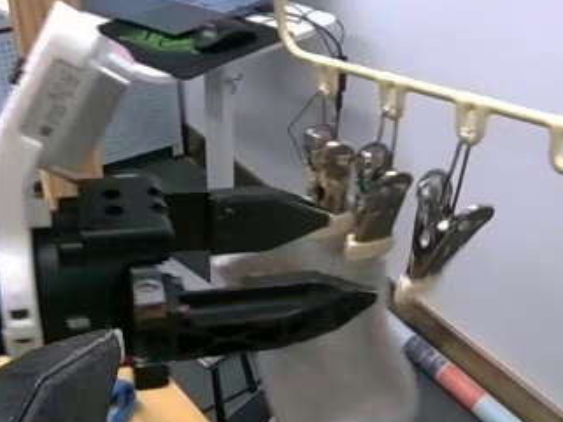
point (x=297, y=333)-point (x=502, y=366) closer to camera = point (x=297, y=333)
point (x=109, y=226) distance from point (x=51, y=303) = 0.03 m
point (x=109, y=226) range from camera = 0.21 m
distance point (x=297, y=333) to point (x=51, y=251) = 0.08 m
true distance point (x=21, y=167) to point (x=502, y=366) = 1.12 m
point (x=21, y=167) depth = 0.20 m
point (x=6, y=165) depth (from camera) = 0.20 m
